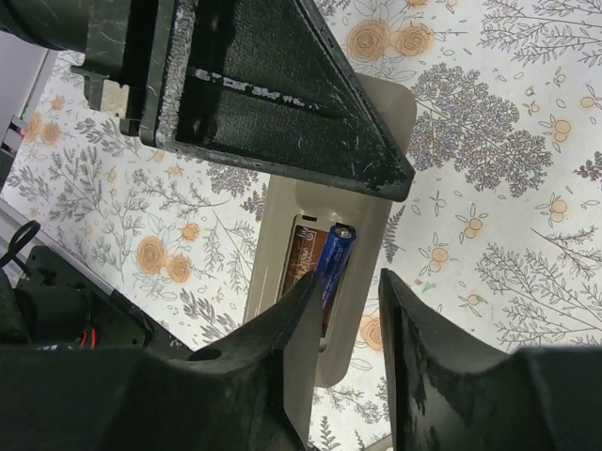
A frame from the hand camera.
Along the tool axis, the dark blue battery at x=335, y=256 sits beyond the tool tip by 1.1 centimeters.
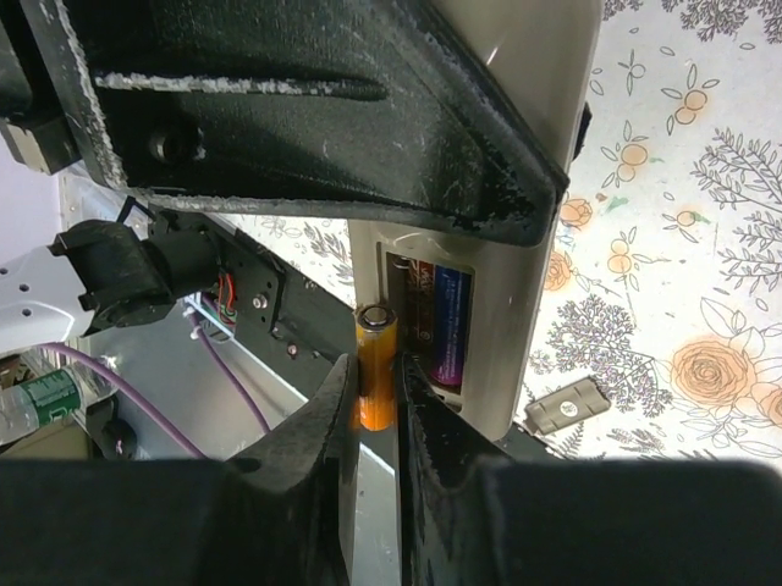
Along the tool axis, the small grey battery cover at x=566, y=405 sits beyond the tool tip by 8.9 centimeters.
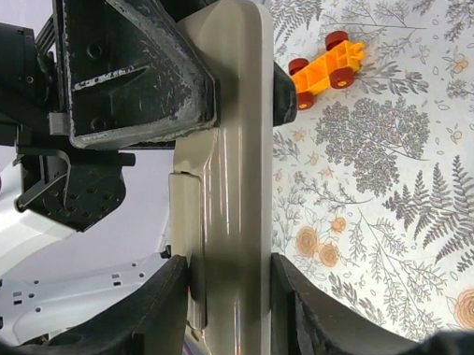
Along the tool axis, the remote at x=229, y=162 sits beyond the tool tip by 1.3 centimeters.
